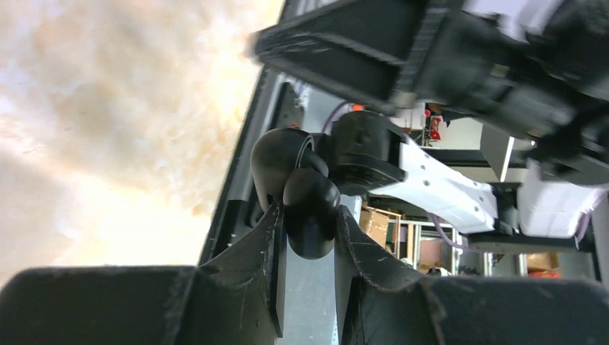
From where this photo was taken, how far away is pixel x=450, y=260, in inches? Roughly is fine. 133in
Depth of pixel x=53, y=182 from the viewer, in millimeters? 164mm
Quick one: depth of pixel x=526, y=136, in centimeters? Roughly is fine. 22cm
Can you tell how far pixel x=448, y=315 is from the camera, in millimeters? 33mm
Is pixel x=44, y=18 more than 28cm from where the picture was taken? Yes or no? no
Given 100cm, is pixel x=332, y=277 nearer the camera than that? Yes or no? yes
